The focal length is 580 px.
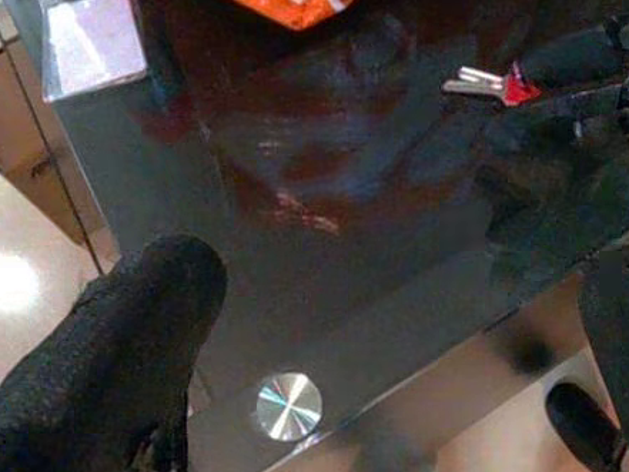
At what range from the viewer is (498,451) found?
70.9 cm

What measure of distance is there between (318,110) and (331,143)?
0.080 ft

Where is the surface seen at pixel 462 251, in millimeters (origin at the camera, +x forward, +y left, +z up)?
(295, -77, -8)

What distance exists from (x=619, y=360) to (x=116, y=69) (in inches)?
13.70

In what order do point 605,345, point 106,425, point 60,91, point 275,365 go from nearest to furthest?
point 106,425 < point 605,345 < point 275,365 < point 60,91

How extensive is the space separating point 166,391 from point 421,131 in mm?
271

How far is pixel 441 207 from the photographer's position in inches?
12.05

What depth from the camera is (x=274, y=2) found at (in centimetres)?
33.9

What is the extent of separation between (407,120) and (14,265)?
0.795 m

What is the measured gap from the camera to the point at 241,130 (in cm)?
34.2

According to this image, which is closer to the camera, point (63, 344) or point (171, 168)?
point (63, 344)

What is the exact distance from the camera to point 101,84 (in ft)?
1.189

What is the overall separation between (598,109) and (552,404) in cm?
58.5

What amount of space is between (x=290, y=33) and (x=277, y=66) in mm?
27

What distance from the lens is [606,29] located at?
0.794 feet

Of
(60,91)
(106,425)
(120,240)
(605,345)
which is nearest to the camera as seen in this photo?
(106,425)

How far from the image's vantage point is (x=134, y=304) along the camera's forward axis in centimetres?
7.6

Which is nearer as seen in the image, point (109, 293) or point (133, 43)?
point (109, 293)

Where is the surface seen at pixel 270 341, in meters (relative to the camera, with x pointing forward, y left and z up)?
(0.289, 0.021, -0.052)

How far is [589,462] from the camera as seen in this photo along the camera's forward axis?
0.696 meters

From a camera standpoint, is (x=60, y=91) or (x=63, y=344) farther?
(x=60, y=91)

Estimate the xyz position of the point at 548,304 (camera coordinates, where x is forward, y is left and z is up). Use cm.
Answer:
(30.9, -12.8, -3.8)

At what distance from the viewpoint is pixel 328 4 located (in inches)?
13.60
